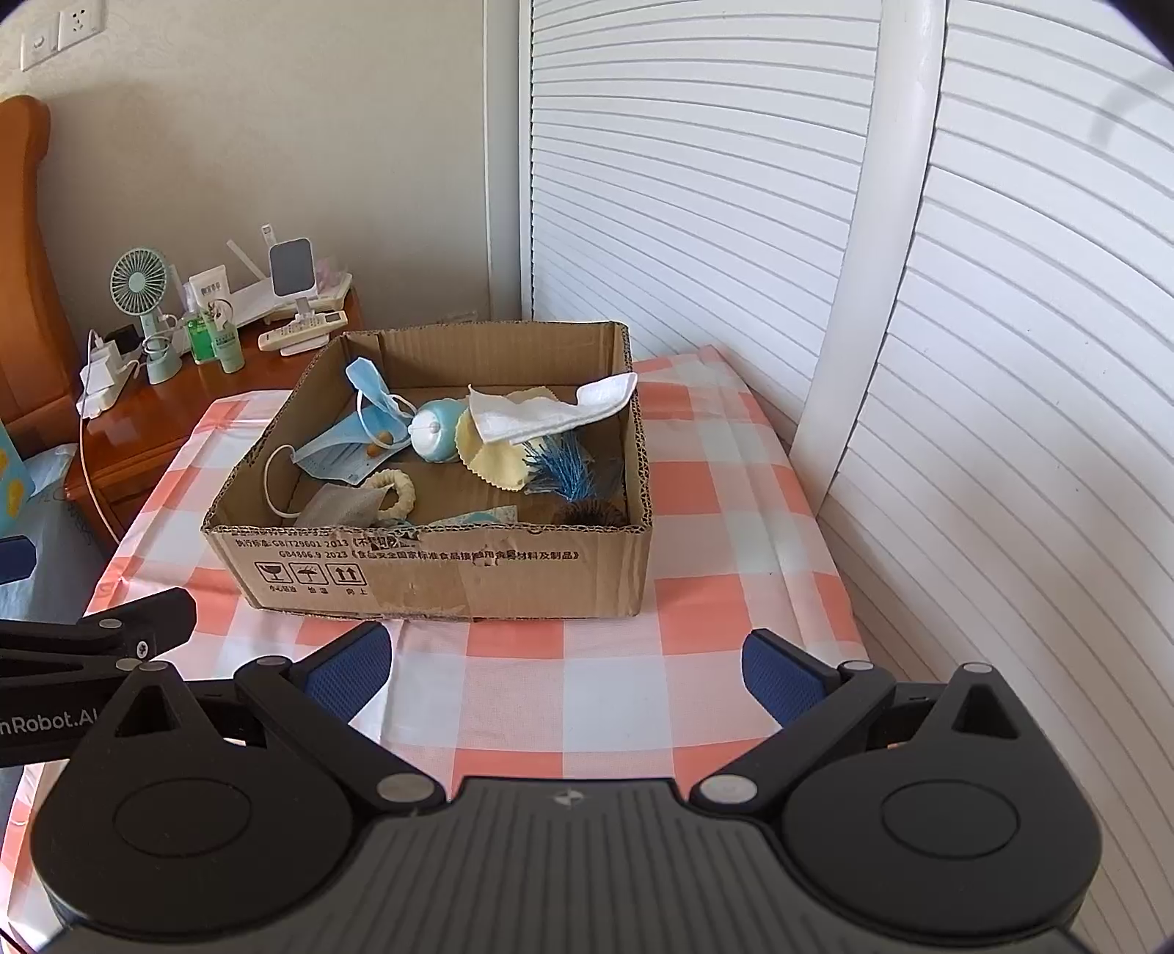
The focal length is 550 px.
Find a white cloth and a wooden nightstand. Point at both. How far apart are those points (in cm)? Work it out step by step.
White cloth: at (499, 419), depth: about 34.8 cm
Wooden nightstand: at (136, 439), depth: about 54.0 cm
Difference in the image plane: about 51.8 cm
Depth difference = 54.0 - 34.8 = 19.2 cm
Distance = sqrt(difference in the image plane^2 + depth difference^2) = sqrt(51.8^2 + 19.2^2) = 55.2 cm
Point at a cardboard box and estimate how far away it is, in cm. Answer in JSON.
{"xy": [532, 568], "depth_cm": 27.3}
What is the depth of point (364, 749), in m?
0.067
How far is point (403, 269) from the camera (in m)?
0.927
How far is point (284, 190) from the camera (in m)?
0.725
